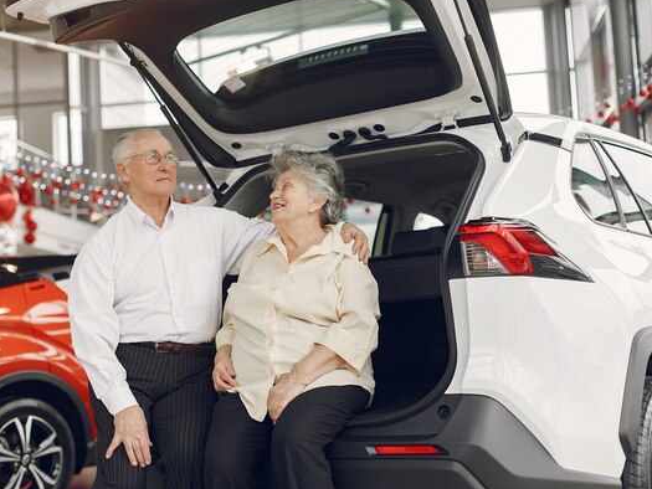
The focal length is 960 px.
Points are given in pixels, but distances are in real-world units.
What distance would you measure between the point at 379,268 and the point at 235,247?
0.49 meters

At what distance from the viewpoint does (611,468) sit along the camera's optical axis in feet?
7.93

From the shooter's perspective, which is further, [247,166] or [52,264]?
[52,264]

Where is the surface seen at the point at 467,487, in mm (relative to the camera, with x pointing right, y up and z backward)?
(333, -571, -2275)

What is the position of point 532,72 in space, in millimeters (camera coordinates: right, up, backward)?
(3762, 3140, -17686)

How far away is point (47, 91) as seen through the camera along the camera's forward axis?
20.5 metres

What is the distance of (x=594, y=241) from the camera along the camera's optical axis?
2.59m

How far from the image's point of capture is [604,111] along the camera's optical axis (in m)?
13.6

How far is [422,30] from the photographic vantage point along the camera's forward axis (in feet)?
9.14

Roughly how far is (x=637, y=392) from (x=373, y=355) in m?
1.18

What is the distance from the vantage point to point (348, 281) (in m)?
2.68

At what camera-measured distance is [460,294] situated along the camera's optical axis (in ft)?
7.96

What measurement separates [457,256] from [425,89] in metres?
0.70

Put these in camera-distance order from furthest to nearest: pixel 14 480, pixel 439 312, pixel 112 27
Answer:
pixel 14 480 → pixel 439 312 → pixel 112 27

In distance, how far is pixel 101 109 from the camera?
68.1 ft

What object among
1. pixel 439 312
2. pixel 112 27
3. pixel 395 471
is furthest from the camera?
pixel 439 312

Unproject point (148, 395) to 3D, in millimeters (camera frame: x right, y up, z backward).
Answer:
(-527, -448, -2856)

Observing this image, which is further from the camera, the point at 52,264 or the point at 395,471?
the point at 52,264

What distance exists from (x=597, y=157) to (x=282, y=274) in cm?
103

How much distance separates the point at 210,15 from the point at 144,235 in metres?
0.70

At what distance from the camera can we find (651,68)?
1227cm

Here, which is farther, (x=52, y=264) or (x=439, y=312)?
(x=52, y=264)

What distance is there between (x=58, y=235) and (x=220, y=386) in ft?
42.6
